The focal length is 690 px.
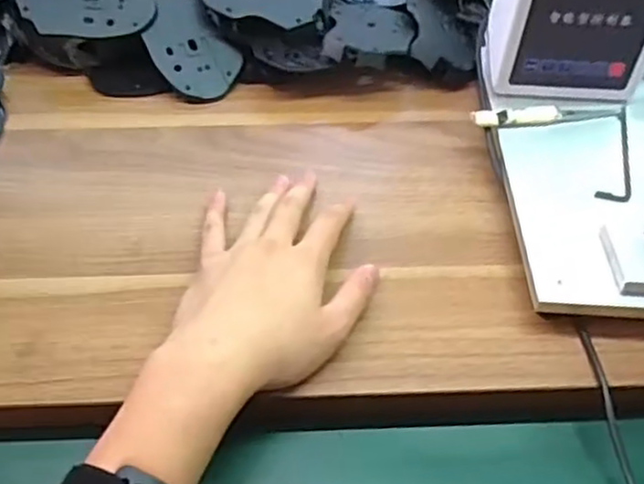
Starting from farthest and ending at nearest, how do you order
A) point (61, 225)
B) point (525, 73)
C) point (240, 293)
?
1. point (525, 73)
2. point (61, 225)
3. point (240, 293)

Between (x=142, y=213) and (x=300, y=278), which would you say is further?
(x=142, y=213)

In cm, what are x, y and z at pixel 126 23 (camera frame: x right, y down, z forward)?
(-16.5, -18.5, 57.2)

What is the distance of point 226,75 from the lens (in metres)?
0.580

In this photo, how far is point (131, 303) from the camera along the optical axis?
1.389ft

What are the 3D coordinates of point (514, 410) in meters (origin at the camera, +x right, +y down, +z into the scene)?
(0.107, 0.094, 0.392)

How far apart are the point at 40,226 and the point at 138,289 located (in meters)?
0.098

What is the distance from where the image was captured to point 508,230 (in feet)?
1.558

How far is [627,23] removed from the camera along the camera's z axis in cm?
50.9

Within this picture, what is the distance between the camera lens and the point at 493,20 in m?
0.566

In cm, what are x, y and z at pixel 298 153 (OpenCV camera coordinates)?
(-1.9, -6.8, 53.0)

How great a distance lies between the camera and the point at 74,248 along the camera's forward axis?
17.94 inches

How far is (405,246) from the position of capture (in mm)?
470

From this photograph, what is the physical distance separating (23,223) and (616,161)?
0.420 metres

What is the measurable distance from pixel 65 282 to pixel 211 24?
0.280 m

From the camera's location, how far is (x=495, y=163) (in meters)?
0.513

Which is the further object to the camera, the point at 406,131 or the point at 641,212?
the point at 406,131

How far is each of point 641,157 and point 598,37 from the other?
9.2 centimetres

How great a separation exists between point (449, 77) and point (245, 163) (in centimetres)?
19.4

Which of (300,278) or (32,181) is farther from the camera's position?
(32,181)

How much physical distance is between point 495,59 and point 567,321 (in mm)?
228

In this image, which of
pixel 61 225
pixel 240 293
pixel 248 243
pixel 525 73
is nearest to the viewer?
pixel 240 293

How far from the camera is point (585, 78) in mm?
540
